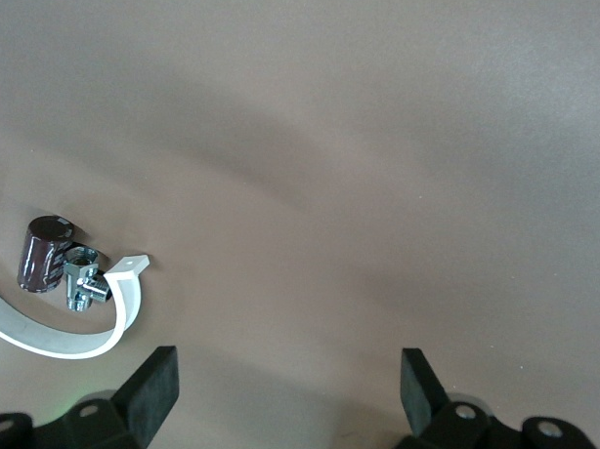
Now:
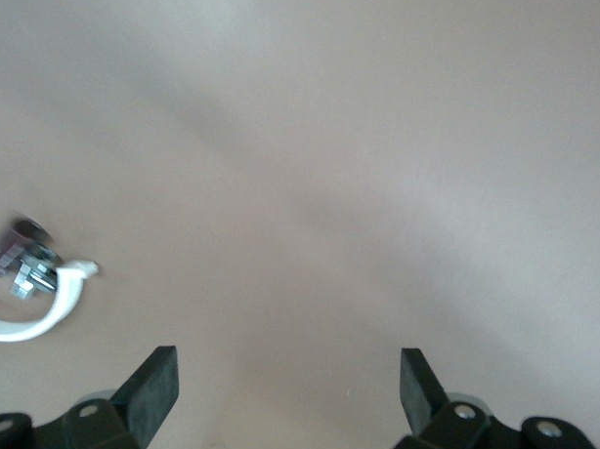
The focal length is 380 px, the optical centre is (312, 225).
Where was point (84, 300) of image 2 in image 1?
[148, 298]
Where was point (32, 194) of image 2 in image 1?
[44, 182]
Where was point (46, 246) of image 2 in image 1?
[84, 244]
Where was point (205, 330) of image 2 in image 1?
[305, 314]
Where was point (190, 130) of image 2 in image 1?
[210, 28]
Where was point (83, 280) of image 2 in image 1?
[138, 277]
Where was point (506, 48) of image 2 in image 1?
out of view
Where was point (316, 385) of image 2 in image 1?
[467, 361]
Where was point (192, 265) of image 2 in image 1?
[267, 235]
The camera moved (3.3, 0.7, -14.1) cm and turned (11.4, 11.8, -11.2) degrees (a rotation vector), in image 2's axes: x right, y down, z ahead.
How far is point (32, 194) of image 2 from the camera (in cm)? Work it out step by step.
Match in image 1: (44, 182)
Lens distortion: small
Corrected for the turn = (44, 182) rotated by (-11.4, -11.8, 11.2) degrees = (-79, 188)
Parallax in x = -79 - 32 = -111 px
Pixels from centre = -79 - 312 = -391 px
Depth = (focal length · move right - pixels from centre · move ahead) / parallax = (380 · 3.3 - (-391) · (-14.1)) / (-111) = (1254 - 5513.1) / (-111) = -4259.1 / (-111) = 38.4 cm
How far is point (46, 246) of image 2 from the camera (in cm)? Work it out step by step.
Match in image 1: (84, 244)
Lens distortion: small
Corrected for the turn = (84, 244) rotated by (-11.4, -11.8, 11.2) degrees = (-53, 268)
Parallax in x = -53 - 46 = -99 px
Pixels from centre = -53 - 312 = -365 px
Depth = (focal length · move right - pixels from centre · move ahead) / parallax = (380 · 3.3 - (-365) · (-14.1)) / (-99) = (1254 - 5146.5) / (-99) = -3892.5 / (-99) = 39.3 cm
